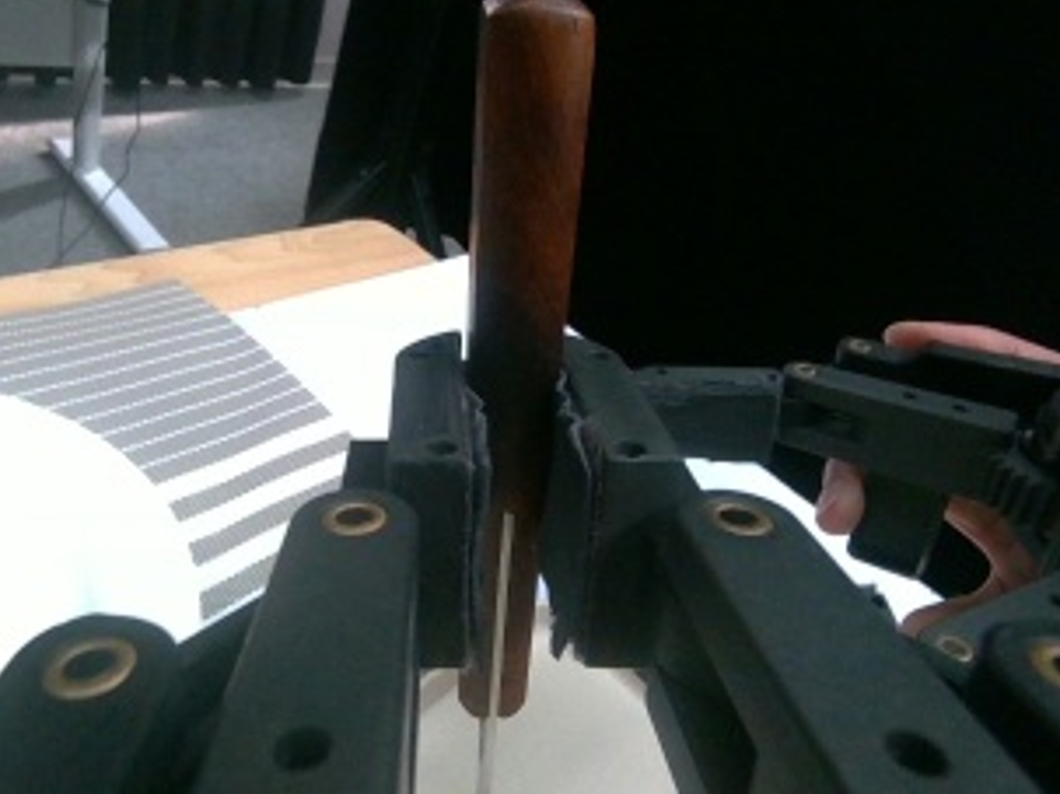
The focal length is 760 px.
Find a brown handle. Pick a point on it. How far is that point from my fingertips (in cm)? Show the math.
Where the fingertips would meet: pixel (495, 425), depth ≈ 11.4 cm
Brown handle: pixel (536, 68), depth ≈ 7.9 cm
Ahead = object depth - fingertip depth = 7.9 - 11.4 = -3.5 cm
Right of the fingertips ≈ 0.1 cm
Down from the fingertips ≈ -3.9 cm
Total distance = √(ahead² + right² + down²) = √((-3.5)² + 0.1² + (-3.9)²) = 5.2 cm
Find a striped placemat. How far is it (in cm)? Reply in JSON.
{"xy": [134, 362], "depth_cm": 38.8}
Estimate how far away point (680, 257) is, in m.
0.957
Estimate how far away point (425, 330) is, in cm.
49.2
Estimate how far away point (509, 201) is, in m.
0.085
